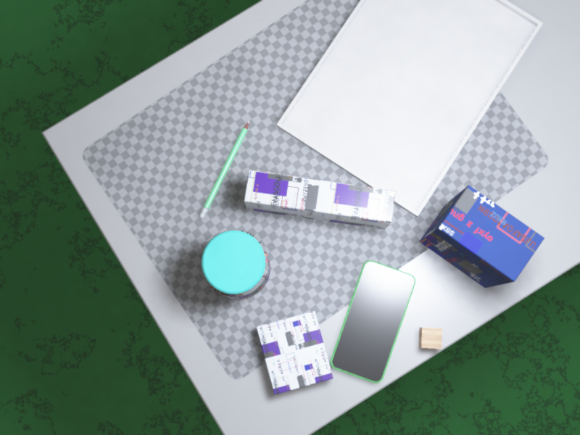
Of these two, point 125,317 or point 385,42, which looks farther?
point 125,317

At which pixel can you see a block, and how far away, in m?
(430,338), 1.126 m

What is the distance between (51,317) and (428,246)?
1.056 metres

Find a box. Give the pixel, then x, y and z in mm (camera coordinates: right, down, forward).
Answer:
[481,239], at (209, 24, 1007)

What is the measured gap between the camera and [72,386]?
1.925m

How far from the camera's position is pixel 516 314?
76.37 inches

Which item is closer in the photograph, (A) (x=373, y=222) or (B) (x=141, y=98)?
(A) (x=373, y=222)

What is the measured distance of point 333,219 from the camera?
1.138m

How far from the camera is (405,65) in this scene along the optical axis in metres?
1.190

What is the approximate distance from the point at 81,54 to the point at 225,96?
92.4cm

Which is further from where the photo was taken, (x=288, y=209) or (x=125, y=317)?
(x=125, y=317)

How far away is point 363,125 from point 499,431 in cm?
98.2

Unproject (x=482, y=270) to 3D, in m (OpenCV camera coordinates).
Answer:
(0.221, 0.060, 1.061)

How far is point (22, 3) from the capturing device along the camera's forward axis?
2.025 metres

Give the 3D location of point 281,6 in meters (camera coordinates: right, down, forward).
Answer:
(-0.011, -0.275, 1.203)

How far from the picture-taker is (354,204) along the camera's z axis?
1089 mm

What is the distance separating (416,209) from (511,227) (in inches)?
7.07

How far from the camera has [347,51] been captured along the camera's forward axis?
119.3 centimetres

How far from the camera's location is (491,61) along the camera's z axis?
1190mm
